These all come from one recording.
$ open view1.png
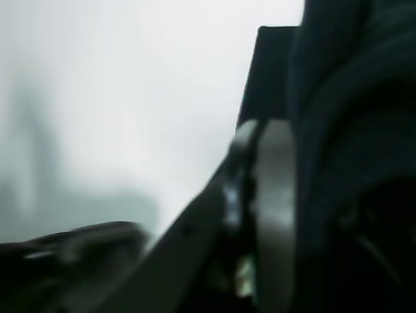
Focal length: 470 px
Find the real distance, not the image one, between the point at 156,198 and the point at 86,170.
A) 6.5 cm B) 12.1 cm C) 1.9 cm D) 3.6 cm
A) 6.5 cm
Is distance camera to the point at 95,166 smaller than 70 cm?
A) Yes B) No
A) Yes
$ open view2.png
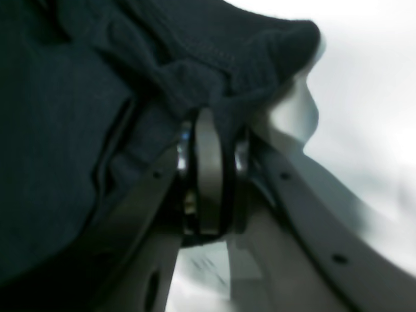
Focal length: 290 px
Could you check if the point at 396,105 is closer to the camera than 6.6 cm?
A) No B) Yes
A) No
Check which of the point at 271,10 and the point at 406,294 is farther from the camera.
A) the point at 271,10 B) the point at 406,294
A) the point at 271,10
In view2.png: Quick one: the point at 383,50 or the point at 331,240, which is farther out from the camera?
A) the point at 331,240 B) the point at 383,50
B) the point at 383,50
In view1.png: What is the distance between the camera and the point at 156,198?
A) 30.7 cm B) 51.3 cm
A) 30.7 cm
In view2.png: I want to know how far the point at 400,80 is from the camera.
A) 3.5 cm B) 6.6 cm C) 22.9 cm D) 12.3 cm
D) 12.3 cm
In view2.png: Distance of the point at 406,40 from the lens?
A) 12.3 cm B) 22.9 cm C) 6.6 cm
A) 12.3 cm
